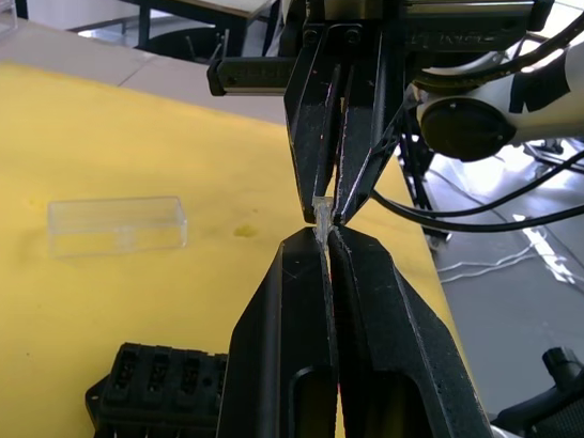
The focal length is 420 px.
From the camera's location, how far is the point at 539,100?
0.288m

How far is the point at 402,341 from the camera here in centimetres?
6.2

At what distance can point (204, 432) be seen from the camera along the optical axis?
0.187 meters

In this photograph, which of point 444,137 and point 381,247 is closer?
point 381,247

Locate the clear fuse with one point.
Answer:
(321, 215)

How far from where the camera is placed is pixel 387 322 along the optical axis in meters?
0.065

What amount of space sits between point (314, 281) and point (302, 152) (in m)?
0.051

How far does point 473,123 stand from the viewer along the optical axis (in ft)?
0.991

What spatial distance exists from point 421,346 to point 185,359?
16.4cm

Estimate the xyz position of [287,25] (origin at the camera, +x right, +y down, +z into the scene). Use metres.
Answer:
(-0.002, -0.074, 0.158)

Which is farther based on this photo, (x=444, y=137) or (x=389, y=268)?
(x=444, y=137)

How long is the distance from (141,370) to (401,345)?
0.166 meters

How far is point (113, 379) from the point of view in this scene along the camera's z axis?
187 millimetres

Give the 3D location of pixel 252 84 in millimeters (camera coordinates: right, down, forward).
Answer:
(-16, -54, 168)

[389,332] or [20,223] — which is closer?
[389,332]

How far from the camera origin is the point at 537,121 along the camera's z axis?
29.5 cm

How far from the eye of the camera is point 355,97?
12.1 centimetres
